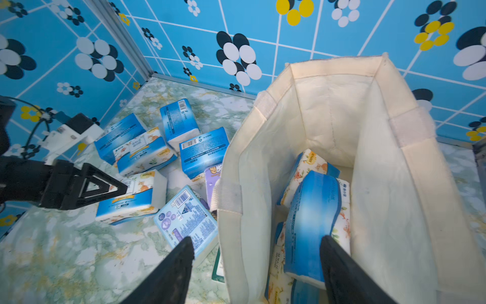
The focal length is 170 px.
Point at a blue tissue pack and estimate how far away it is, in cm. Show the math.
Position in the image: (203, 151)
Opposite edges: (197, 136), (210, 166)
Size in pixels = √((210 - 197)² + (166 - 136)²) = 33 px
Real size ≈ 9.1 cm
Distance = focal length · real size / size in pixels = 170 · 9.1 / 33 = 46.9 cm
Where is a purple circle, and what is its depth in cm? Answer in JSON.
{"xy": [166, 223], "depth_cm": 37.0}
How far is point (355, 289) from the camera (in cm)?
6.1
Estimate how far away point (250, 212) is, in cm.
21.9
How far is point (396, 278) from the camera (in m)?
0.17
